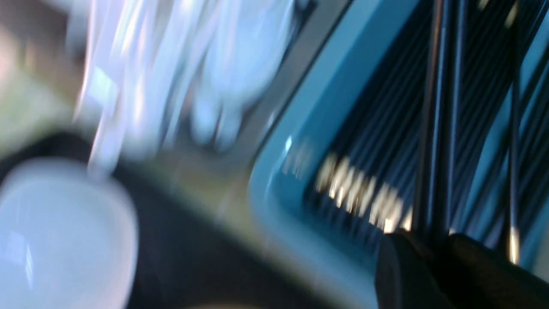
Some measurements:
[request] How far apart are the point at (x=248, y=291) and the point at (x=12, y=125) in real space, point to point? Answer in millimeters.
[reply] around 263 millimetres
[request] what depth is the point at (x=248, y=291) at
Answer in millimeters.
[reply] around 313 millimetres
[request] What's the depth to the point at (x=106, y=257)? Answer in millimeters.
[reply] around 325 millimetres
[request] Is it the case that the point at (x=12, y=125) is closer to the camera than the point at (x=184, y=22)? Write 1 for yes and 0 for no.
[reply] 0
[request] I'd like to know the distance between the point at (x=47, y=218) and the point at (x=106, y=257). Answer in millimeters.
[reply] around 61 millimetres
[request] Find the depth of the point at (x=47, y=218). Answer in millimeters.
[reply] around 330 millimetres
